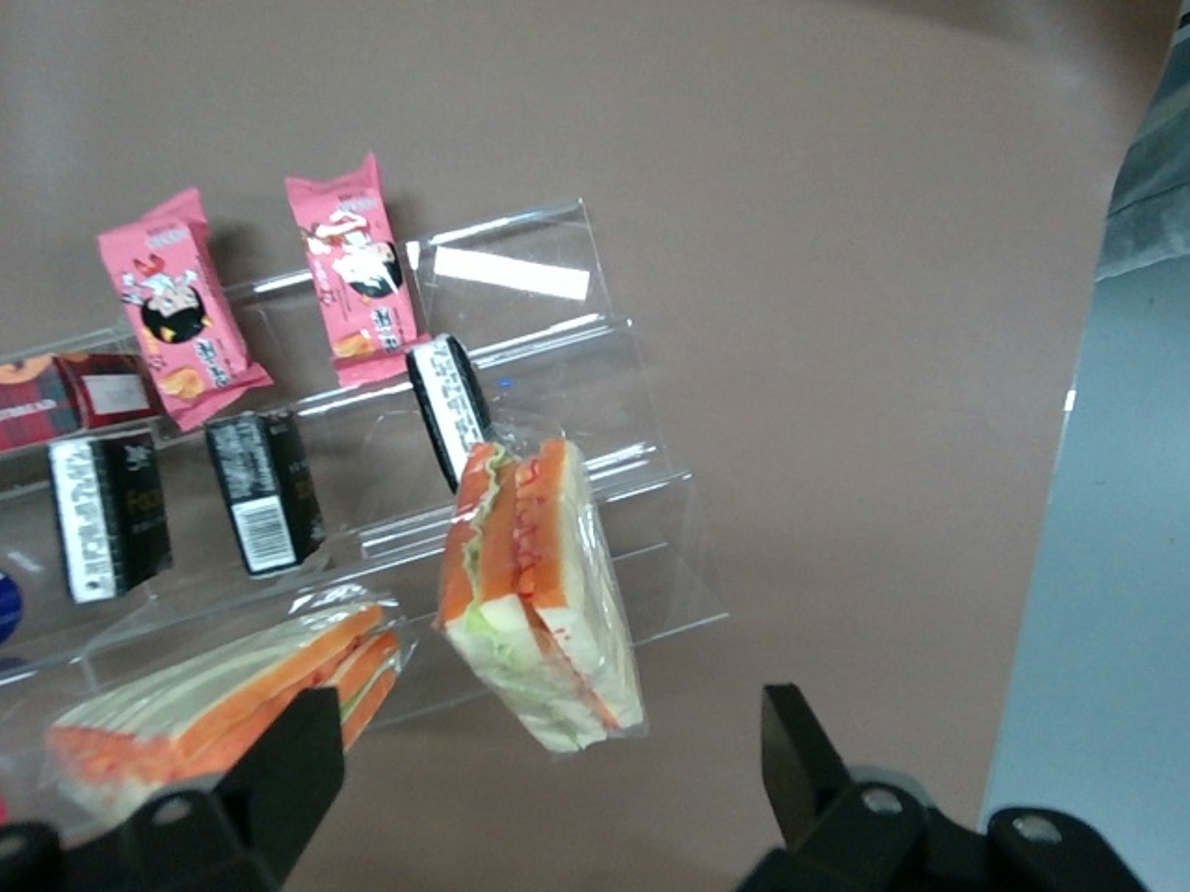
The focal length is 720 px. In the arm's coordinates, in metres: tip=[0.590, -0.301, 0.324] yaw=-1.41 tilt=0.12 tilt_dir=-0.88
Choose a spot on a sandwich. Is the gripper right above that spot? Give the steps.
Sandwich: pixel (538, 584)
Going straight down, the gripper lands at: (550, 600)
Gap right in the picture ~ -0.003 m
Gap up in the picture ~ 0.004 m
Picture right, in the arm's axes = (cos(yaw), sin(yaw)) = (cos(-1.41), sin(-1.41)) = (0.160, -0.987)
Picture up, in the arm's axes = (-sin(yaw), cos(yaw)) = (0.987, 0.160)
Move = gap right * picture right + gap up * picture up = -0.003 * (0.160, -0.987) + 0.004 * (0.987, 0.160) = (0.003, 0.004) m
Goal = tip + move = (0.590, -0.301) + (0.003, 0.004) = (0.593, -0.297) m
Distance to move = sqrt(0.003**2 + 0.004**2) = 0.005 m
Lined up (within 0.02 m)? 0.005 < 0.02, so yes
